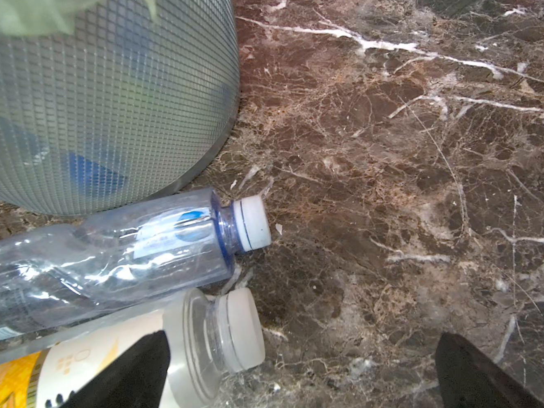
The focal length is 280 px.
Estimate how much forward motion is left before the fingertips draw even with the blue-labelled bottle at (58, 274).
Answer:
2.0 inches along the approach axis.
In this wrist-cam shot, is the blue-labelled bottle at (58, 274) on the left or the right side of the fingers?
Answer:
The answer is left.
